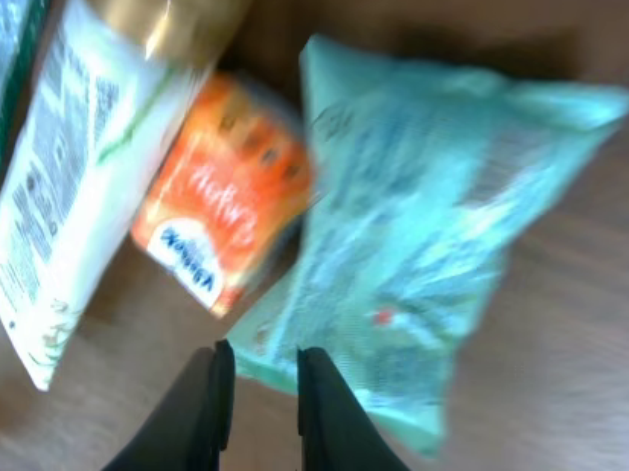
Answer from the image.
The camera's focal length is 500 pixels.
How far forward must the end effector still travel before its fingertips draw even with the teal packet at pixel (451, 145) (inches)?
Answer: 2.0 inches
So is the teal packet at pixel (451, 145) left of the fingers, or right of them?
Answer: right
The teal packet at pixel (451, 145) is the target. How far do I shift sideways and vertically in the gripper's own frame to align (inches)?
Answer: 2.0 inches to the right, 1.2 inches up
